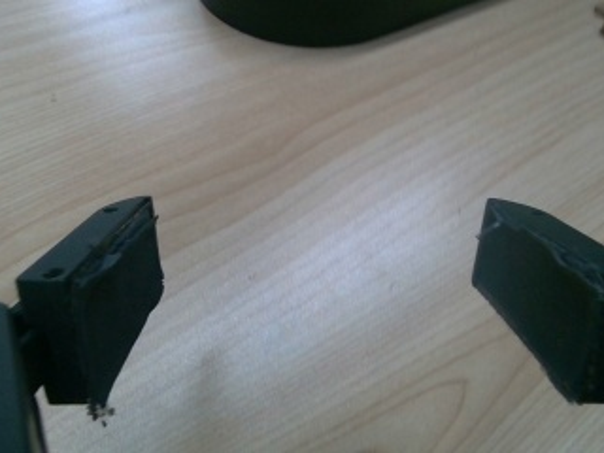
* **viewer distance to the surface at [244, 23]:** 23.0 centimeters
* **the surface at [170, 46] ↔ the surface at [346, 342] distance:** 18.5 centimeters
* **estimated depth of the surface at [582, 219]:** 18.8 centimeters
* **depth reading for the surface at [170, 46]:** 22.6 centimeters
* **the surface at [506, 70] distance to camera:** 23.7 centimeters
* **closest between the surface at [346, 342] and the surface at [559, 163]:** the surface at [346, 342]
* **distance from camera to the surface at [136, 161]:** 18.5 centimeters
